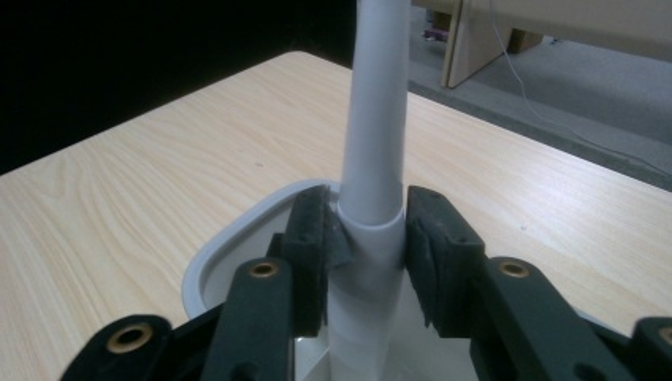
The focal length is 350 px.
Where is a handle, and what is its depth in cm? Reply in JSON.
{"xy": [379, 150], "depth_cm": 8.0}
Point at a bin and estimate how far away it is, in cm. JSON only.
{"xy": [230, 251], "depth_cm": 13.5}
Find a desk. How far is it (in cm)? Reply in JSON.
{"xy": [143, 183], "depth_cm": 32.9}
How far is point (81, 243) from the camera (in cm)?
27.9
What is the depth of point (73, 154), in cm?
36.7
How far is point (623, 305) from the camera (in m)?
0.23
